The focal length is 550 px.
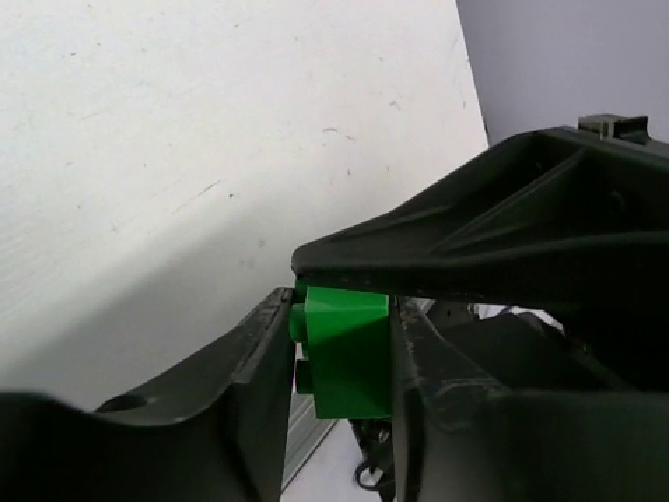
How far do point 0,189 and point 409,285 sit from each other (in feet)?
0.659

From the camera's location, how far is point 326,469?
41.2 centimetres

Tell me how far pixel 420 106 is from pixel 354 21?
107 mm

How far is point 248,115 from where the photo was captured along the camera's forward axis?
0.340m

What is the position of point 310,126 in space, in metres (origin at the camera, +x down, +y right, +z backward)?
(-0.086, -0.017, -0.381)

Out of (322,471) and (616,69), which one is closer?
(322,471)

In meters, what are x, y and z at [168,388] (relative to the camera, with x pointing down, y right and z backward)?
(0.021, -0.025, -0.084)

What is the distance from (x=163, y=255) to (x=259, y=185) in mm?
80

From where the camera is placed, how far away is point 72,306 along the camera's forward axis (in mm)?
266

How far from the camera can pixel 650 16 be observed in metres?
0.495

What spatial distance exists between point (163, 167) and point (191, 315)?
84 millimetres

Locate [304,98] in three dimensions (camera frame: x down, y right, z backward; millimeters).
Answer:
(-105, -20, -376)

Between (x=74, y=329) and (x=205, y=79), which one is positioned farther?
(x=205, y=79)

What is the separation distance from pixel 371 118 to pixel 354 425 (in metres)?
0.243

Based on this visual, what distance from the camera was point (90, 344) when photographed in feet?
0.899

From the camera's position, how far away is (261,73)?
34.6 centimetres

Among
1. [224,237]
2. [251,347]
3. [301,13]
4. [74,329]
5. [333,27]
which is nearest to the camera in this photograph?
[251,347]

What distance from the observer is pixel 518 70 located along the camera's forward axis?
1.946 feet

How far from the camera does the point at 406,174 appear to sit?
476 millimetres

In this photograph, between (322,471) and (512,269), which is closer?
(512,269)

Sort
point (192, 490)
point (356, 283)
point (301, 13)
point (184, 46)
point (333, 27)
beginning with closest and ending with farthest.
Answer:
point (192, 490) < point (356, 283) < point (184, 46) < point (301, 13) < point (333, 27)

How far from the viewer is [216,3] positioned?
1.041ft

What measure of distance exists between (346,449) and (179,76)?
0.296m
